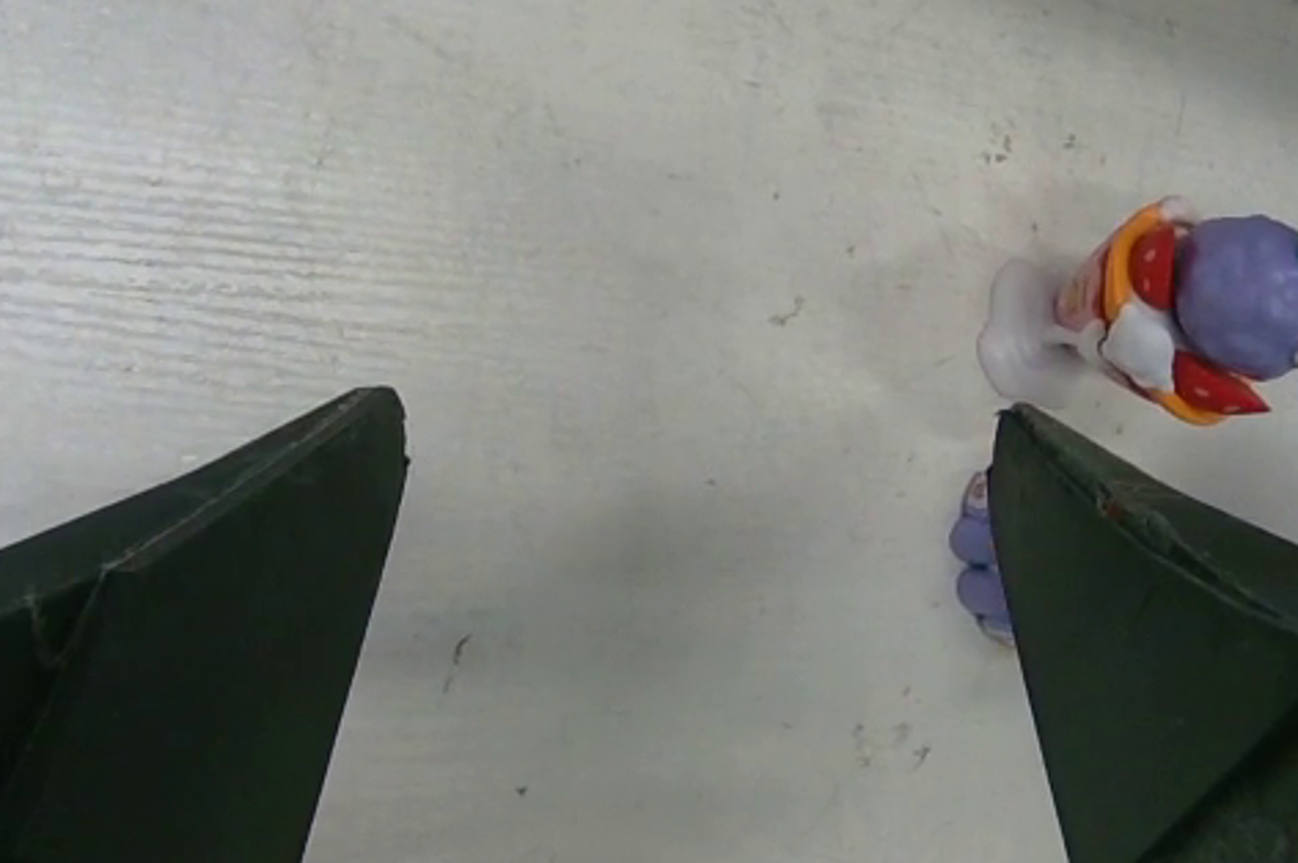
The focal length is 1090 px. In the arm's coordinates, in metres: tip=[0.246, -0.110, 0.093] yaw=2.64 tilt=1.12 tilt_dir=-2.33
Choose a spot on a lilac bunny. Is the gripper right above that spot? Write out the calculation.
Lilac bunny: pixel (1263, 292)
Going straight down, the gripper lands at: (525, 440)
Offset right in the picture: about 0.130 m
Offset up in the picture: about 0.030 m
Picture right, in the arm's axes = (cos(yaw), sin(yaw)) = (cos(2.64), sin(2.64)) = (-0.877, 0.481)
Picture up, in the arm's axes = (-sin(yaw), cos(yaw)) = (-0.481, -0.877)
Move = offset right * picture right + offset up * picture up = 0.130 * (-0.877, 0.481) + 0.030 * (-0.481, -0.877) = (-0.128, 0.036) m
Target = tip + move = (0.246, -0.110) + (-0.128, 0.036) = (0.118, -0.074) m
Distance to move = sqrt((-0.128)^2 + 0.036^2) = 0.133 m
Lined up (within 0.02 m)? 0.133 >= 0.02, so no
